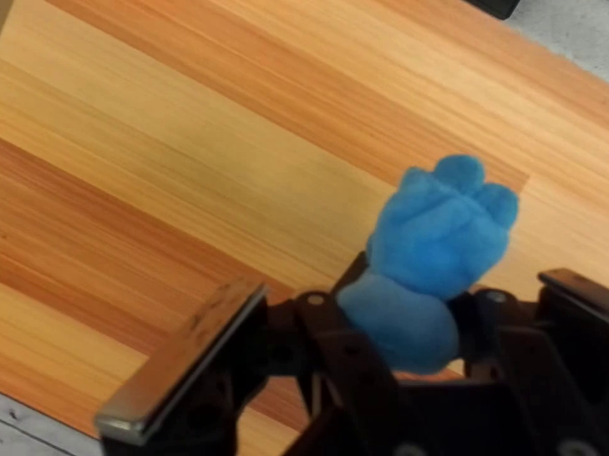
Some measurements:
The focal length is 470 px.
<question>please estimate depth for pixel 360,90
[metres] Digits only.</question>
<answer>0.192</answer>
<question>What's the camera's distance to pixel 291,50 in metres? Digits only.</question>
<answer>0.191</answer>
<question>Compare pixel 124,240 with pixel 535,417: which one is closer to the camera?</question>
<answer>pixel 535,417</answer>
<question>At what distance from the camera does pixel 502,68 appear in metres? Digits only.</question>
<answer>0.188</answer>
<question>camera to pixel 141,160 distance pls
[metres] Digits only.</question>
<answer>0.201</answer>
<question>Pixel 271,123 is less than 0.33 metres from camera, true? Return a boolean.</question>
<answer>true</answer>
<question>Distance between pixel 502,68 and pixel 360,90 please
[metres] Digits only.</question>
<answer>0.058</answer>
